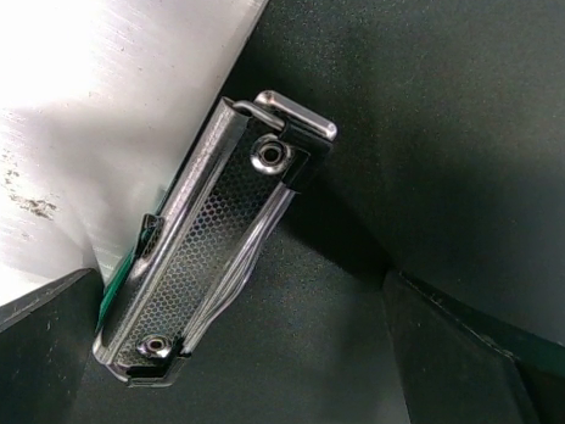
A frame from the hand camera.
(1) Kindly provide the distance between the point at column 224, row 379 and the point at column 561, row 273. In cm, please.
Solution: 11.8 cm
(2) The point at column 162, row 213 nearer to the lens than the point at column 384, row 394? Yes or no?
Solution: yes
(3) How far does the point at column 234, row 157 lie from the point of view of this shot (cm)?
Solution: 11.3 cm
